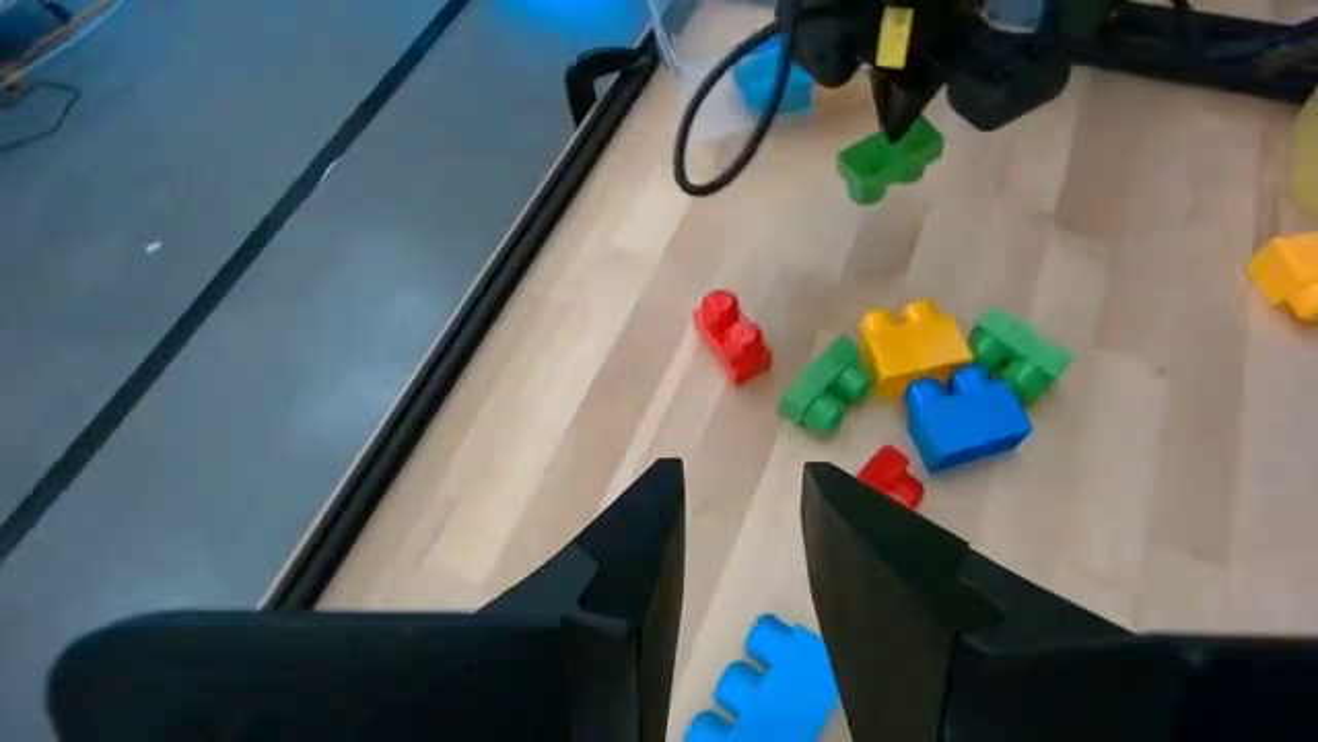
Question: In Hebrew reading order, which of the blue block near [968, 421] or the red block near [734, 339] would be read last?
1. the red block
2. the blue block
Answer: 1

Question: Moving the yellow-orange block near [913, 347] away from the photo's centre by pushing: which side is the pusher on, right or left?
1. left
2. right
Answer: 1

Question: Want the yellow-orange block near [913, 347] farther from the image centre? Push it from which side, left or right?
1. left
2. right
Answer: 1

